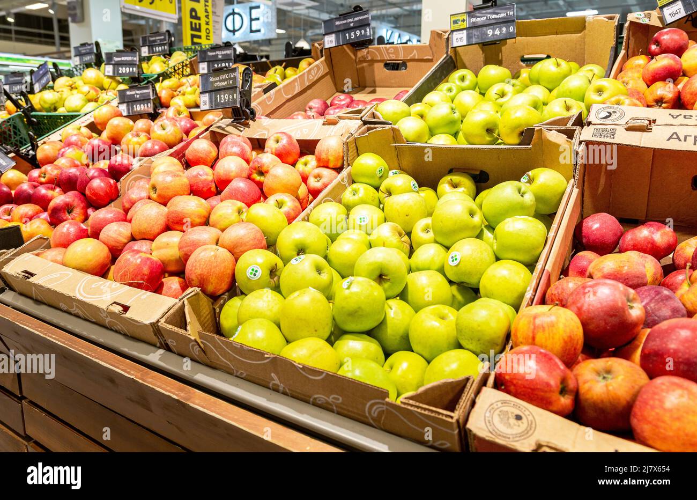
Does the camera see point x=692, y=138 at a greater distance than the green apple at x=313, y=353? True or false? True
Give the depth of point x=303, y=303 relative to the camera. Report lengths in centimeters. About 69.1 cm
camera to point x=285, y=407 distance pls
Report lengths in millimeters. About 605 mm
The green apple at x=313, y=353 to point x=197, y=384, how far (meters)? About 0.162 m
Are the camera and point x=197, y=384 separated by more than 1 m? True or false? False
